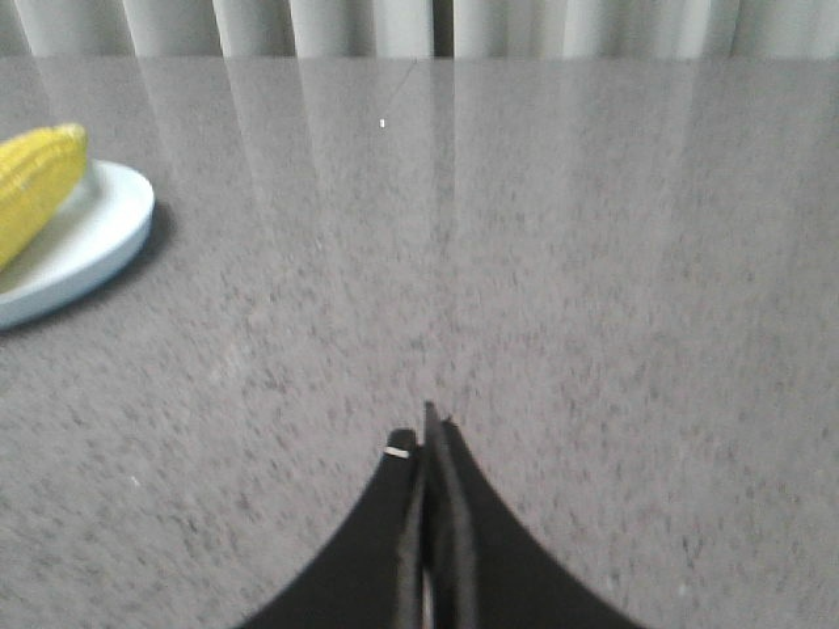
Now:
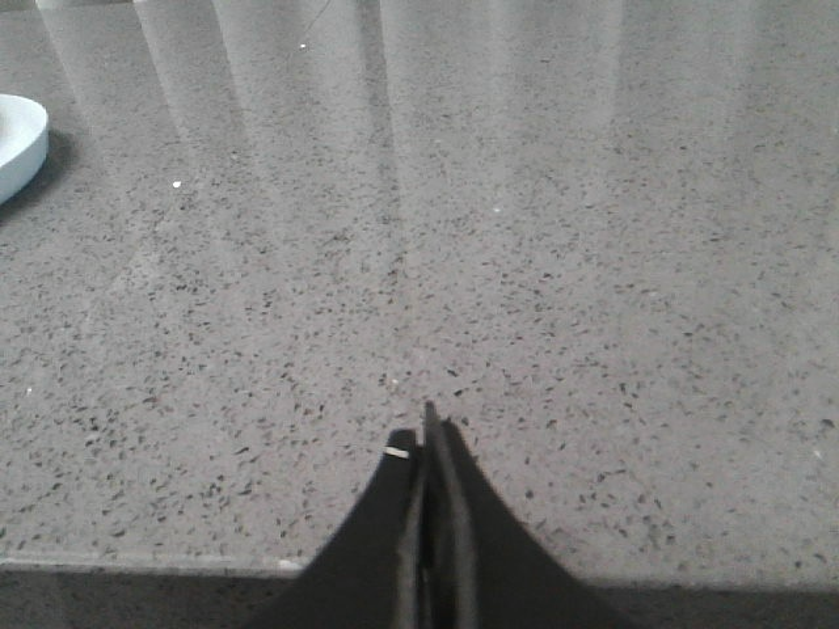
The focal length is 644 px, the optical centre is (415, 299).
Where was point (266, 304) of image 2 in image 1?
[349, 412]
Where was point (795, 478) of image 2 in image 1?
out of view
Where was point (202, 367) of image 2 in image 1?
[289, 474]
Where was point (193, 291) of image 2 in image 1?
[281, 390]
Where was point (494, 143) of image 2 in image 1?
[565, 252]
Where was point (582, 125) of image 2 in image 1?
[651, 240]
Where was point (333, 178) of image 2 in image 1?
[411, 278]
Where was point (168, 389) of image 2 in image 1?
[258, 495]
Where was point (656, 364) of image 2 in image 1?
[717, 524]
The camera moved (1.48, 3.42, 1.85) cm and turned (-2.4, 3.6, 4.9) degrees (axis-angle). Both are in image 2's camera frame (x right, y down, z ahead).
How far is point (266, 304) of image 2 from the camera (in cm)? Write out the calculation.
In image 1: (349, 412)
Lens distortion: small
Without the rotation = (349, 412) rotated by (2.4, -3.6, -4.9) degrees = (317, 392)
Shift in y = 392 - 304 = 88 px
Pixels from centre = 392 - 299 = 93 px
Depth = (focal length * move down - pixels from centre * move ahead) / shift = (644 * 3.42 - 93 * 1.85) / 88 = (2202.48 - 172.05) / 88 = 2030.43 / 88 = 23.1 cm
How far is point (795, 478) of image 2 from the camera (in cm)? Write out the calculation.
In image 1: out of view, so can't triangulate
Estimated depth ≈ 15.6 cm
